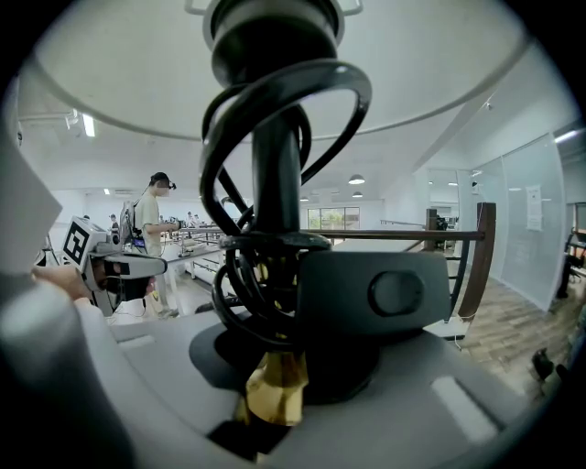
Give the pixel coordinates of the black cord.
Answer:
[276, 111]

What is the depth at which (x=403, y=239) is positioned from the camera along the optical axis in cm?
96.5

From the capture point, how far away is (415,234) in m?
0.900

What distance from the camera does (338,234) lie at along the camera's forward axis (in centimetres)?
118.4
